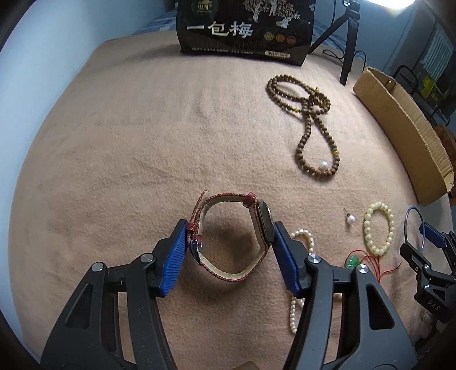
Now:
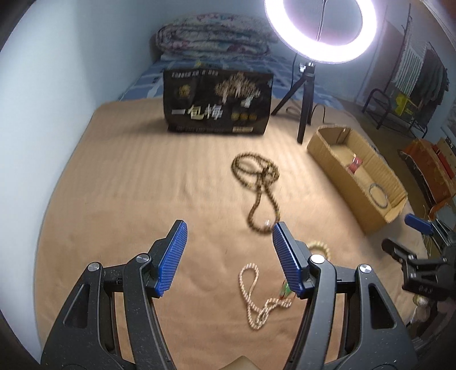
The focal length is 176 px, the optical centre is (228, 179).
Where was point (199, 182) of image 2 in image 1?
[220, 100]
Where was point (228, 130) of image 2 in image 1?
[259, 53]
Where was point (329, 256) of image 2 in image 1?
[392, 224]
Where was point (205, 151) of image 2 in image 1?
[229, 70]
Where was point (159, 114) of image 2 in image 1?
[171, 41]
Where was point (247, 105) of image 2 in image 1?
[284, 26]
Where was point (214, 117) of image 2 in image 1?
[242, 35]
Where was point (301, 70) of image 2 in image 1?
[345, 4]
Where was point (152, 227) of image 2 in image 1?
[142, 162]
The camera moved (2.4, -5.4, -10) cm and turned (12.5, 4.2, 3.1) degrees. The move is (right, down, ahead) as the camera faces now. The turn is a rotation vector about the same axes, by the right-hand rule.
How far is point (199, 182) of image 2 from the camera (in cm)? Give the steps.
In image 1: (220, 100)
Lens distortion: too large to triangulate
Depth by eye ≈ 31.1 cm
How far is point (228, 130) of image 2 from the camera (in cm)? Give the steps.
In image 1: (259, 53)
Lens distortion: too large to triangulate
Depth by eye ≈ 39.3 cm
